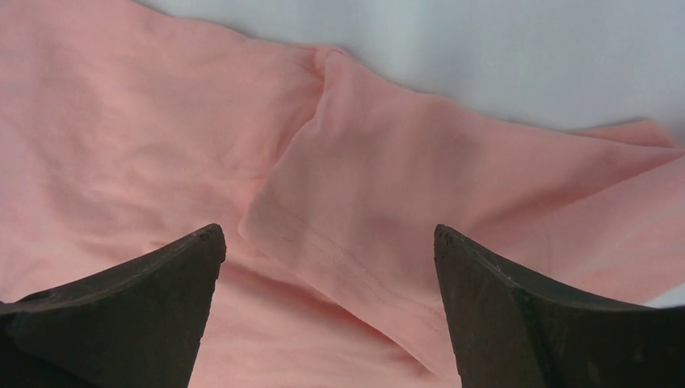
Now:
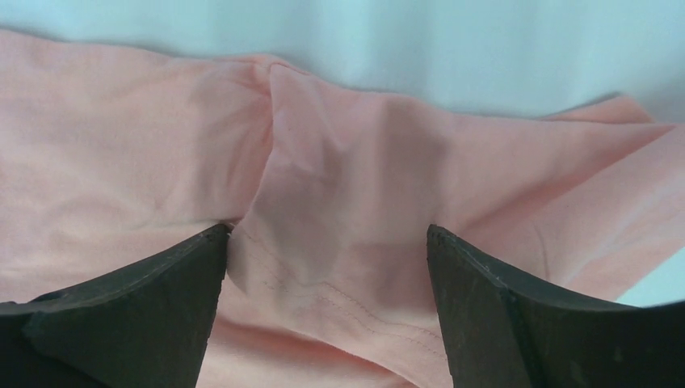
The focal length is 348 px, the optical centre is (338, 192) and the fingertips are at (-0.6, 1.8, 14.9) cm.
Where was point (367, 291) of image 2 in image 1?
[381, 264]
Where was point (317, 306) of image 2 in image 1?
[334, 270]
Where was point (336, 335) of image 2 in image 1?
[348, 300]
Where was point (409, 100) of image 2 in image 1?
[442, 100]
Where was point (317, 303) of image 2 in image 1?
[333, 267]
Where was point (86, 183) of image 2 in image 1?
[164, 132]
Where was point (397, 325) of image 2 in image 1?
[405, 299]
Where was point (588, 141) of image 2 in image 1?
[605, 156]
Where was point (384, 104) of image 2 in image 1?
[417, 101]
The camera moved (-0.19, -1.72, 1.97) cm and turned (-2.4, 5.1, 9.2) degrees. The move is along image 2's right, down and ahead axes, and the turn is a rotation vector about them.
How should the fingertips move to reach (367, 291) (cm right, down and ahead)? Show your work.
In image 1: (381, 264)
Lens distortion: small
With the camera's turn undone = (381, 264) rotated by (2.4, -5.1, -9.2) degrees = (359, 243)
Disparity in y = 243 - 291 = -48 px
Pixels from centre = 243 - 192 = 51 px
Depth = (focal length × move down - pixels from centre × move ahead) / disparity = (348 × (-1.72) - 51 × 1.97) / (-48) = (-598.56 - 100.47) / (-48) = -699.03 / (-48) = 14.6 cm
Right of the camera = (x - centre x) × depth / focal length = (367 - 338) × 14.6 / 348 = 1.2 cm
Down from the camera = (y - centre y) × depth / focal length = (291 - 192) × 14.6 / 348 = 4.2 cm
Offset = (right, down, depth) - fingertips = (1.2, 4.2, 14.6) - (-0.6, 1.8, 14.9) = (1.8, 2.4, -0.3) cm
Is that point where the fingertips would close? maybe
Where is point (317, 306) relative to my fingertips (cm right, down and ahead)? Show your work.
In image 1: (334, 270)
Lens distortion: small
With the camera's turn undone = (334, 270) rotated by (2.4, -5.1, -9.2) degrees = (315, 257)
Disparity in y = 257 - 306 = -49 px
Pixels from centre = 257 - 192 = 65 px
Depth = (focal length × move down - pixels from centre × move ahead) / disparity = (348 × (-1.72) - 65 × 1.97) / (-49) = (-598.56 - 128.05) / (-49) = -726.61 / (-49) = 14.8 cm
Right of the camera = (x - centre x) × depth / focal length = (317 - 338) × 14.8 / 348 = -0.9 cm
Down from the camera = (y - centre y) × depth / focal length = (306 - 192) × 14.8 / 348 = 4.8 cm
Offset = (right, down, depth) - fingertips = (-0.9, 4.8, 14.8) - (-0.6, 1.8, 14.9) = (-0.3, 3.0, -0.1) cm
Is that point where the fingertips would close? no
